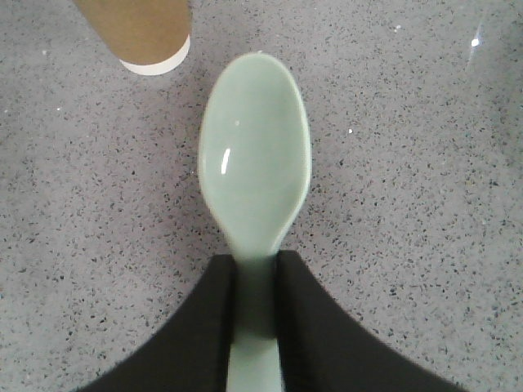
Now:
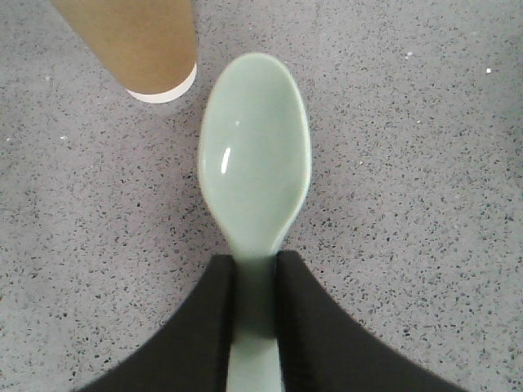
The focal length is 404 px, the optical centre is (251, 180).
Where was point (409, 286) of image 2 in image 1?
[394, 247]
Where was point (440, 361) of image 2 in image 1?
[425, 318]
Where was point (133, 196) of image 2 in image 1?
[128, 164]
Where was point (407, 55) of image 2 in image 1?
[395, 29]
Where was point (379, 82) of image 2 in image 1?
[368, 54]
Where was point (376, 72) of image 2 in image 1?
[365, 44]
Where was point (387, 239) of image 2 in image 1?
[374, 204]
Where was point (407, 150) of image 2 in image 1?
[395, 119]
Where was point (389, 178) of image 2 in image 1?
[377, 146]
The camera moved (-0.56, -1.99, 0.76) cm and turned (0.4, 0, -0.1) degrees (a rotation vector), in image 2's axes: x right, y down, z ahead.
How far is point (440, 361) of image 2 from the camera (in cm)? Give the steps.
Same point in image 1: (425, 318)
Lens distortion: small
With the camera's turn undone = (425, 318) rotated by (-0.4, 0, 0.1) degrees = (425, 321)
Disparity in y = 321 − 361 = -40 px
Pixels from centre = 321 − 180 = 141 px
Depth = (focal length × move down − pixels from centre × move ahead) / disparity = (404 × (-1.99) − 141 × 0.76) / (-40) = (-803.96 − 107.16) / (-40) = -911.12 / (-40) = 22.8 cm
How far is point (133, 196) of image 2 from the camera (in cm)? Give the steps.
Same point in image 1: (128, 164)
Lens distortion: small
With the camera's turn undone = (128, 164) rotated by (-0.4, 0, 0.1) degrees = (128, 167)
Disparity in y = 167 − 196 = -29 px
Pixels from centre = 167 − 180 = -13 px
Depth = (focal length × move down − pixels from centre × move ahead) / disparity = (404 × (-1.99) − (-13) × 0.76) / (-29) = (-803.96 − (-9.88)) / (-29) = -794.08 / (-29) = 27.4 cm
